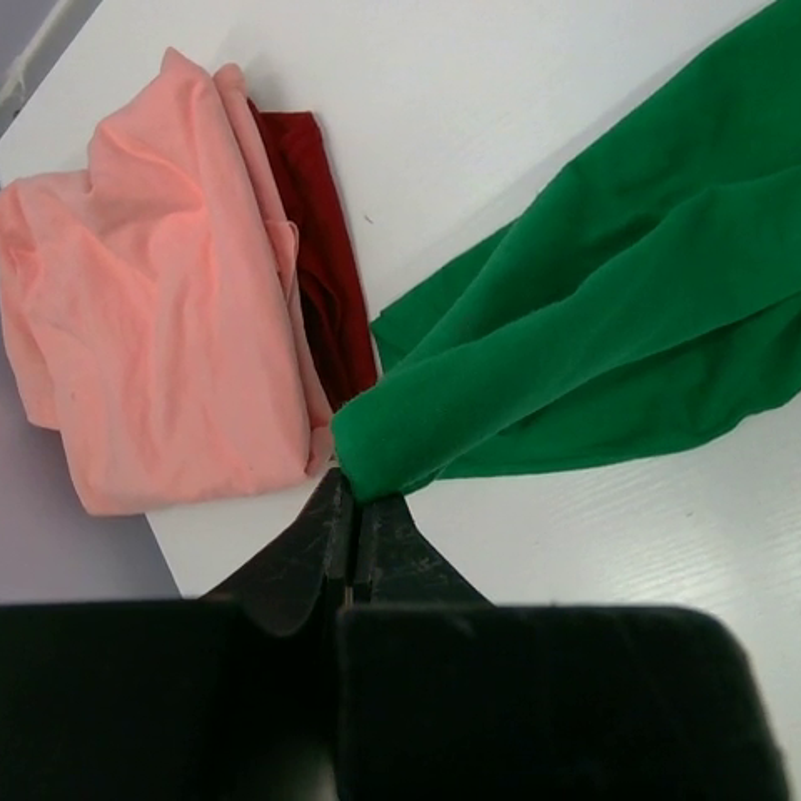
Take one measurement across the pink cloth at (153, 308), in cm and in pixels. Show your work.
Actual size ~ 22.9 cm
Endpoints: (116, 112), (191, 502)
Size in pixels = sqrt((191 - 116)**2 + (502 - 112)**2) = 397 px
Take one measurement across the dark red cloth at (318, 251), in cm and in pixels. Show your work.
Actual size ~ 3.1 cm
Endpoints: (298, 256), (350, 244)
Size in pixels = sqrt((350 - 298)**2 + (256 - 244)**2) = 53 px
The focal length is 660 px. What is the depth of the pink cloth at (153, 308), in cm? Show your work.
Depth = focal length * actual size / size in pixels = 660 * 22.9 / 397 = 38.1 cm
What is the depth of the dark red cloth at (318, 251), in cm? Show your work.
Depth = focal length * actual size / size in pixels = 660 * 3.1 / 53 = 38.6 cm
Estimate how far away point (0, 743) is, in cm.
3.0
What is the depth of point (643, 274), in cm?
23.9
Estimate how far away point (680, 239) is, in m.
0.25
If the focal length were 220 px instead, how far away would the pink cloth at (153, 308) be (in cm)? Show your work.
Depth = focal length * actual size / size in pixels = 220 * 22.9 / 397 = 12.7 cm
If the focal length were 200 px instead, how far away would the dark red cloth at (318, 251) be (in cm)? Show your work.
Depth = focal length * actual size / size in pixels = 200 * 3.1 / 53 = 11.7 cm
